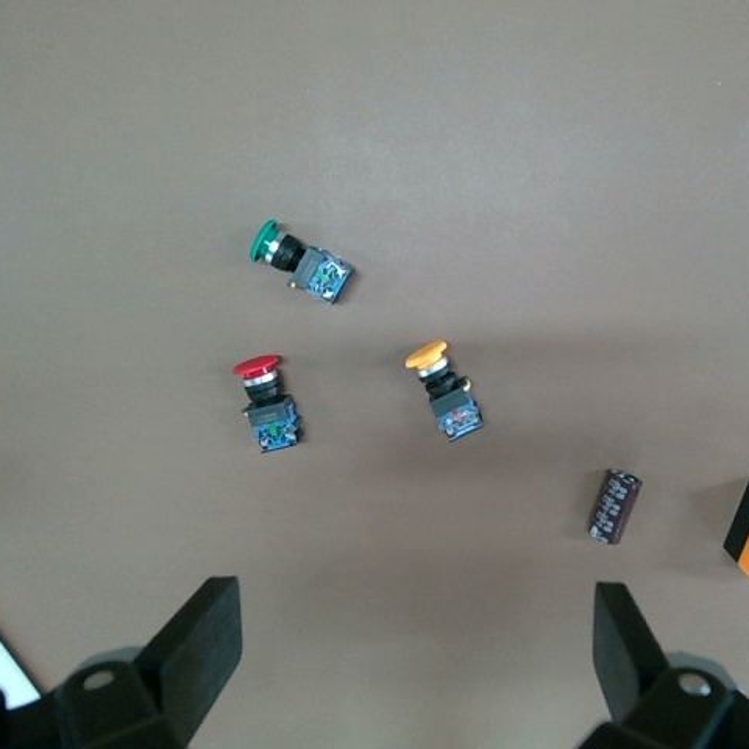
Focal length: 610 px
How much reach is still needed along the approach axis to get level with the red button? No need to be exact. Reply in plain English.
About 0.34 metres, forward only.
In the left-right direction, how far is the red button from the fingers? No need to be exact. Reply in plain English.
0.16 metres to the left or so.
